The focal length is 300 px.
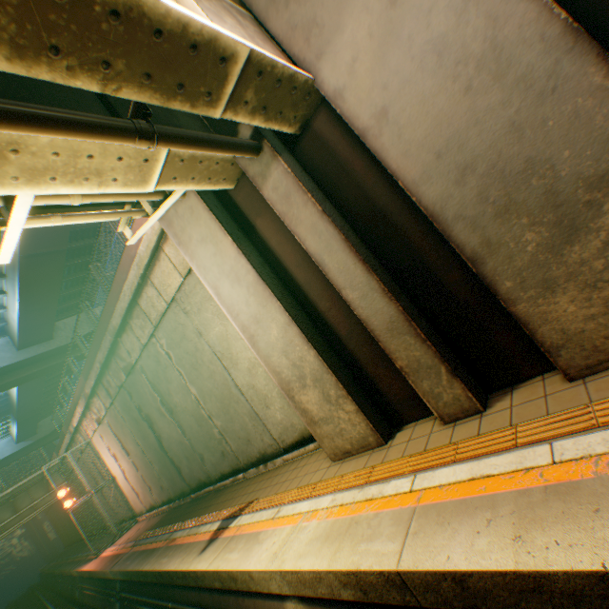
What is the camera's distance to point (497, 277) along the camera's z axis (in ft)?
10.0

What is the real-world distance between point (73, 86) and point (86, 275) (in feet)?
79.5

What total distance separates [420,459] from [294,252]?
324cm

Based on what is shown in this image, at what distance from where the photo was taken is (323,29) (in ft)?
10.6

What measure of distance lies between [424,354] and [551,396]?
1.23 m

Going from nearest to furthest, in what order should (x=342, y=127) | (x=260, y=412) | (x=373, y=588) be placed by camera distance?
(x=373, y=588) < (x=342, y=127) < (x=260, y=412)

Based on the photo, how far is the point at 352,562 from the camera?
9.29ft

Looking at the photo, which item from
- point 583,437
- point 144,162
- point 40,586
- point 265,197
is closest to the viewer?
point 583,437

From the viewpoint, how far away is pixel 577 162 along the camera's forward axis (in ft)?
8.19

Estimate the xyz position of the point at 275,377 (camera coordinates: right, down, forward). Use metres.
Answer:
(-0.51, 1.28, 5.35)

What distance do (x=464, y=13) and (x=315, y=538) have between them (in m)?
5.46

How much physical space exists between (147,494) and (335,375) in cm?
1436

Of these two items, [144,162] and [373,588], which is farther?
[144,162]

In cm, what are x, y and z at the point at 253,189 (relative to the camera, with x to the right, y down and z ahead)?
(-80, -181, 481)

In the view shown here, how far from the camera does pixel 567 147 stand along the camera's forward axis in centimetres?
250

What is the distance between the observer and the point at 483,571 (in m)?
2.00

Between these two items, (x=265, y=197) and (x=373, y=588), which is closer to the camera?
(x=373, y=588)

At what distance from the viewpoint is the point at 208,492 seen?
32.4 feet

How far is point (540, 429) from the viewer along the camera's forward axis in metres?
2.67

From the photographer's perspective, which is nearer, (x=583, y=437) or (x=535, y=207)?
(x=583, y=437)

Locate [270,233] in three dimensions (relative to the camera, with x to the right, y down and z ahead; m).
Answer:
(-0.54, -1.14, 4.89)

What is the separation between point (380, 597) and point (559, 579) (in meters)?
1.58

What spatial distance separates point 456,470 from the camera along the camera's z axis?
2967 mm
